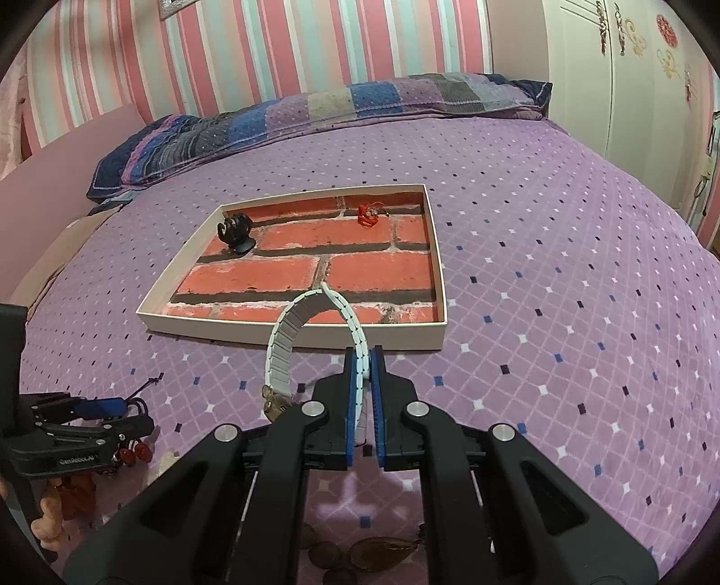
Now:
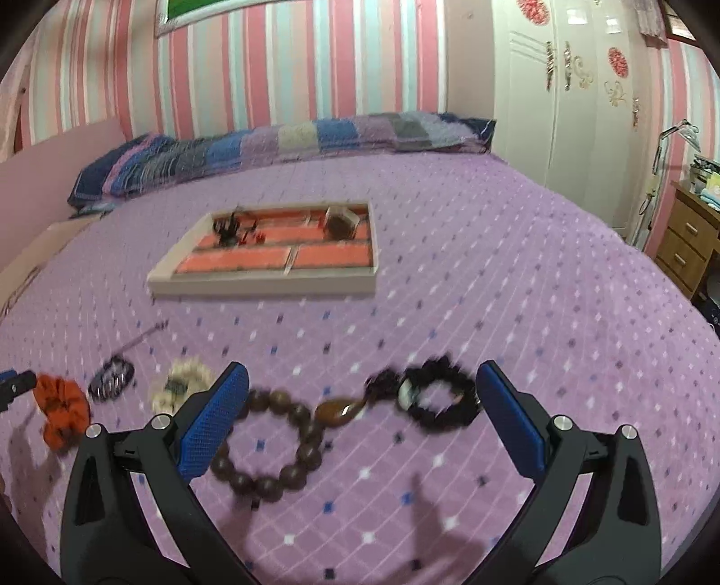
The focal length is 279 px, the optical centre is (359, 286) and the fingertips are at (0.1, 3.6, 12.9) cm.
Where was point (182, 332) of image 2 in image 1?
[177, 391]
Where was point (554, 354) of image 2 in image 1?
[654, 444]
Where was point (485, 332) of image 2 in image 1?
[591, 417]
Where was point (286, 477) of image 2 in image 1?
out of view
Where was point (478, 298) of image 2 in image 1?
[580, 350]
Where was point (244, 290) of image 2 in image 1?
[253, 336]
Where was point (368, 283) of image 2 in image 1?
[433, 335]
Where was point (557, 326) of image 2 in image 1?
[662, 395]
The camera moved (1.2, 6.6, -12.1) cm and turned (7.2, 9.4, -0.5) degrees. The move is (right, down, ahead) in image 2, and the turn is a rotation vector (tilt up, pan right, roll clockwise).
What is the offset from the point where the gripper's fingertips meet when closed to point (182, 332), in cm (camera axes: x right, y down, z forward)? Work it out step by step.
Match in image 1: (177, 391)
Lens distortion: too large to triangulate
Depth ≈ 28.3 cm
Right of the camera ≈ -21.3 cm
Down from the camera ≈ 5.5 cm
Offset = (right, down, depth) − fingertips = (-21.3, 5.5, 28.3) − (0.1, 3.6, 12.9) = (-21.4, 1.9, 15.4) cm
Is that point where the fingertips would close? no
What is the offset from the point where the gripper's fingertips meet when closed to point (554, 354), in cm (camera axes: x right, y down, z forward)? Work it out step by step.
Match in image 1: (654, 444)
Lens distortion: too large to triangulate
Depth ≈ 23.1 cm
Right of the camera ≈ 20.2 cm
Down from the camera ≈ 7.1 cm
Offset = (right, down, depth) − fingertips = (20.2, 7.1, 23.1) − (0.1, 3.6, 12.9) = (20.1, 3.5, 10.2) cm
Is that point where the fingertips would close? no
